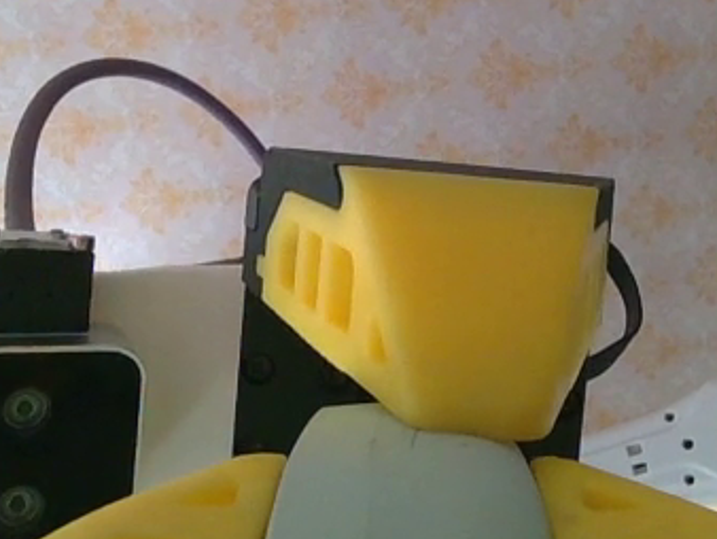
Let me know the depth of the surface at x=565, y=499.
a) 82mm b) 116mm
a)
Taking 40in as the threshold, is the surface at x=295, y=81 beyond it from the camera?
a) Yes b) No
b)
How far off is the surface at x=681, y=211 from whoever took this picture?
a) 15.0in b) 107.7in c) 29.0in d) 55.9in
c)
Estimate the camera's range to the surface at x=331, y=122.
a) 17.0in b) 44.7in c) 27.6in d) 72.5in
c)
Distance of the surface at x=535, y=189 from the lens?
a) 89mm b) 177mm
a)
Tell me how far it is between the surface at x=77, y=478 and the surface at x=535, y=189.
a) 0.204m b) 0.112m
b)
